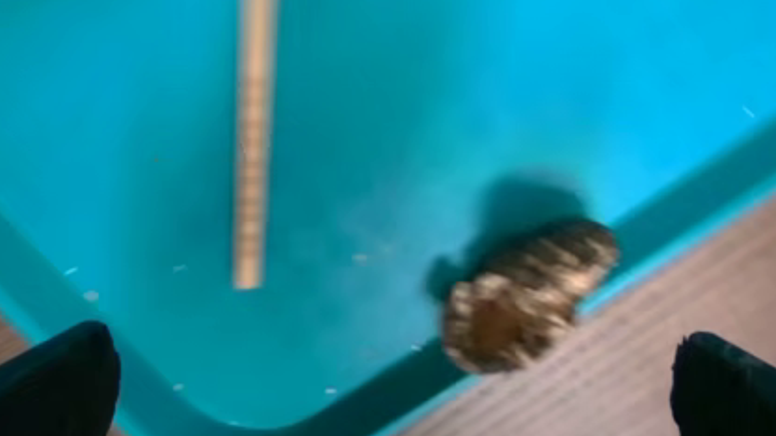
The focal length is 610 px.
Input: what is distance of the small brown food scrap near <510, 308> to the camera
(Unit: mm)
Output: Around 199 mm
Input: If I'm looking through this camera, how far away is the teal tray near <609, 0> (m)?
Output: Around 0.193 m
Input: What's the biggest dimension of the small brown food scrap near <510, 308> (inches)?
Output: Around 2.6 in
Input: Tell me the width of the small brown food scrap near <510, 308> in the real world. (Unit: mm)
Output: Around 34 mm
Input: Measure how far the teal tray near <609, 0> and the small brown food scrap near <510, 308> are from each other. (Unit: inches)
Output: Around 4.1 in
